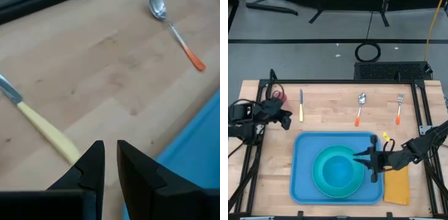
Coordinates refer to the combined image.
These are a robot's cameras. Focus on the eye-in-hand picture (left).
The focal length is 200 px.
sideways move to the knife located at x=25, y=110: left 10cm
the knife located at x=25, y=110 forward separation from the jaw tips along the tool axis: 15cm
